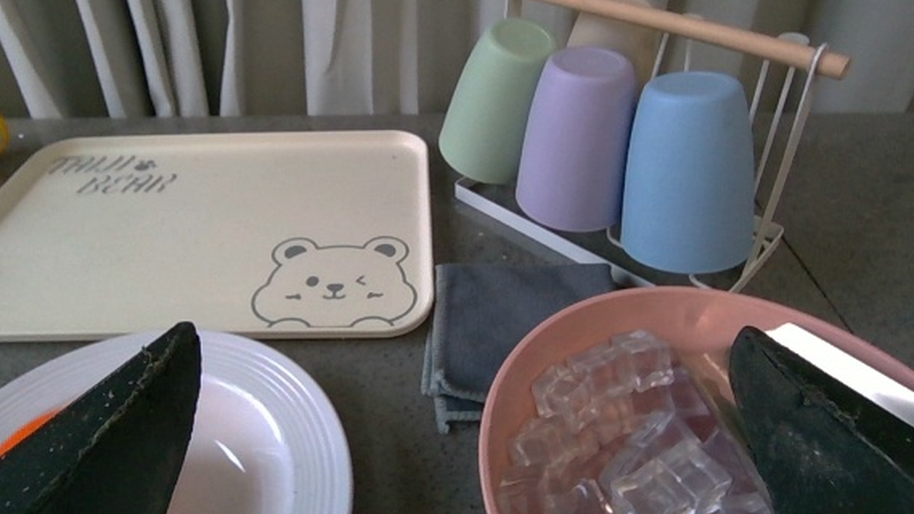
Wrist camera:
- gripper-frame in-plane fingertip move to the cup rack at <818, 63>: 22cm right / 4cm down
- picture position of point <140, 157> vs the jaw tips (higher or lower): Higher
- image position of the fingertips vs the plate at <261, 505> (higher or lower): Higher
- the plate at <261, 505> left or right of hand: Left
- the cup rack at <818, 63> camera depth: 36cm
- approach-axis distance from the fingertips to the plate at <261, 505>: 12cm
